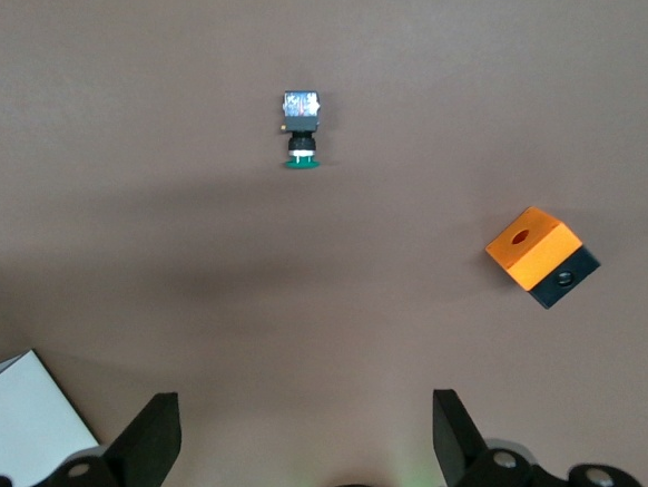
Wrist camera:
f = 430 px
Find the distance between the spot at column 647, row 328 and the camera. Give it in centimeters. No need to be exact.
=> 52 centimeters
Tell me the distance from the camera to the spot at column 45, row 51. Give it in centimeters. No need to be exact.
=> 46 centimeters
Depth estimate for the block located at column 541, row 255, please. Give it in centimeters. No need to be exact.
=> 42 centimeters
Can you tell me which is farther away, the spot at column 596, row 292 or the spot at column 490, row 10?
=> The spot at column 596, row 292
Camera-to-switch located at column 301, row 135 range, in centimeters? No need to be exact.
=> 45 centimeters
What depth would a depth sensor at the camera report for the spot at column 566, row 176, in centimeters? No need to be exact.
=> 47 centimeters
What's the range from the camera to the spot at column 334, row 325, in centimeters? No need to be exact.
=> 54 centimeters
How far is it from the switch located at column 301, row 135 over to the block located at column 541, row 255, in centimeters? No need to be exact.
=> 27 centimeters
